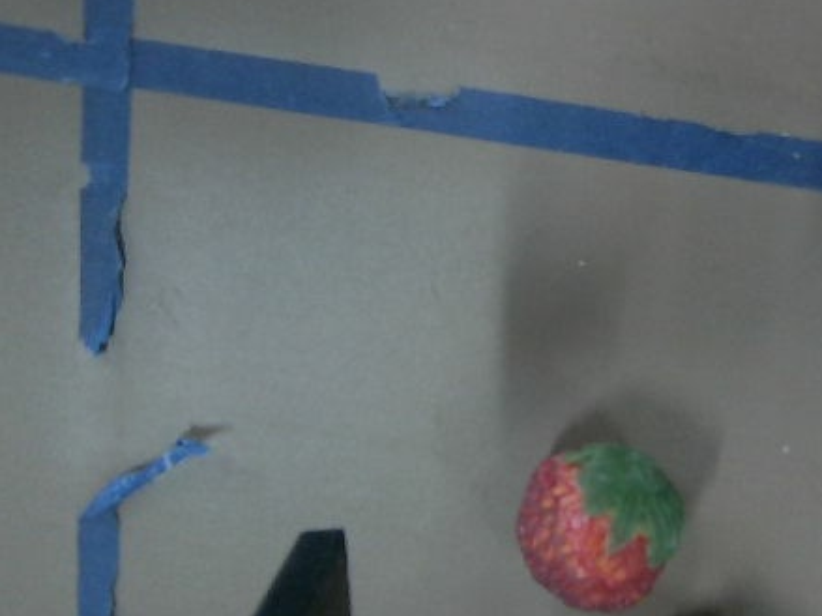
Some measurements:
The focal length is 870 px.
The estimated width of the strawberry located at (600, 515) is 1.2 inches.
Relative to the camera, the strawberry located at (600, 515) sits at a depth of 6.6 inches.
